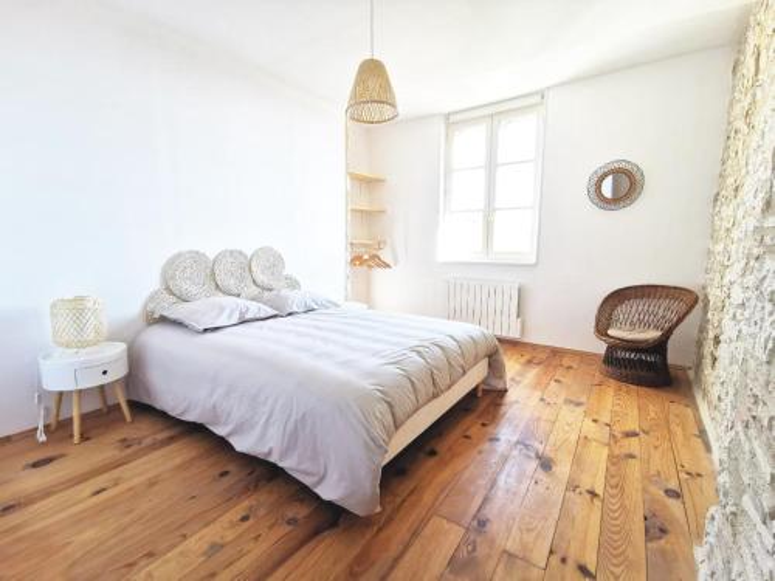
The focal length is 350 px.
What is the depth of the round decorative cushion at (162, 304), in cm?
252.8
